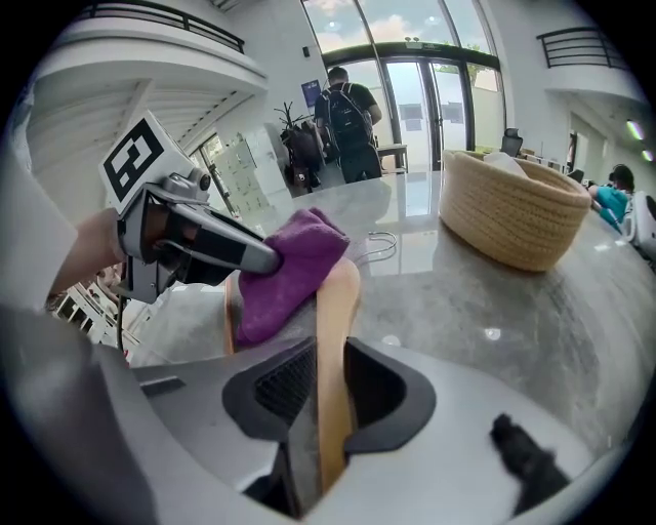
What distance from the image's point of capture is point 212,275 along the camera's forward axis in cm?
15.2

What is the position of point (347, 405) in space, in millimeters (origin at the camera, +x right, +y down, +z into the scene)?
(11, 88, 74)

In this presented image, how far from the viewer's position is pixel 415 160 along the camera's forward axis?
2.562m

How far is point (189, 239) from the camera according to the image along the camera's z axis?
0.097 m

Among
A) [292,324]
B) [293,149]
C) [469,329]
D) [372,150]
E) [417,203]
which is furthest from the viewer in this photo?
[293,149]

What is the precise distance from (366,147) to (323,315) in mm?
1292

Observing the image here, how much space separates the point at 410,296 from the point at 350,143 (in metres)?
1.275

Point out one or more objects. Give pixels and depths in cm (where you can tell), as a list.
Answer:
- backpack (349, 118): 89.4 cm
- wooden hanger (334, 329)

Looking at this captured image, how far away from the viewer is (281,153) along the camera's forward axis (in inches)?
93.90

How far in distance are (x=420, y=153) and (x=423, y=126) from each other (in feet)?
1.721

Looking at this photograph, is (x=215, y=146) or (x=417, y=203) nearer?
(x=417, y=203)

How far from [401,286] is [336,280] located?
6.3cm

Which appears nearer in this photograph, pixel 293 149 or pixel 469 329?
pixel 469 329

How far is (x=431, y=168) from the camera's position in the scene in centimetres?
258.0

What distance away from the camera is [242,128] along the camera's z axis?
2.242 metres

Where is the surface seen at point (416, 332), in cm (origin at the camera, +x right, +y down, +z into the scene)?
(6.5, 5.4, 10.3)

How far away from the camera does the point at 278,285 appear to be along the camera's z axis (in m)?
0.136

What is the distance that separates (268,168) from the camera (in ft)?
7.738
